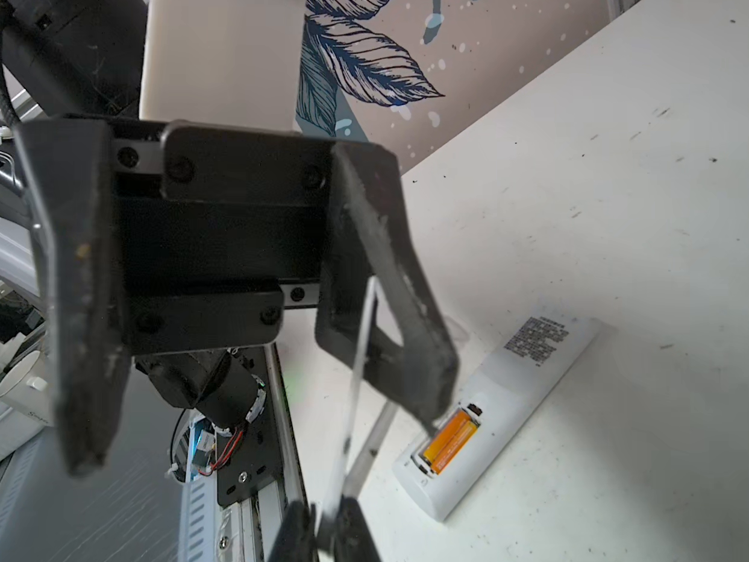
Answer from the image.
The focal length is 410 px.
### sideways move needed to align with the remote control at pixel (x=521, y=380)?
0.147 m right

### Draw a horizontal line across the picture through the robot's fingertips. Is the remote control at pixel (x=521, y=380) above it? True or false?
true

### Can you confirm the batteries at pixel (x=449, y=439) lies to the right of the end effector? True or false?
true

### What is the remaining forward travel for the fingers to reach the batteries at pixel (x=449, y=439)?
approx. 0.153 m

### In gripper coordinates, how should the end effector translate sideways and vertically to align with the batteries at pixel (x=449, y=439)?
0.095 m right; 0.139 m down

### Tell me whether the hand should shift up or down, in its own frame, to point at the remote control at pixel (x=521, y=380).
down

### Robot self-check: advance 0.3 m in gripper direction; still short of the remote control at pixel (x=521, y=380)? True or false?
false

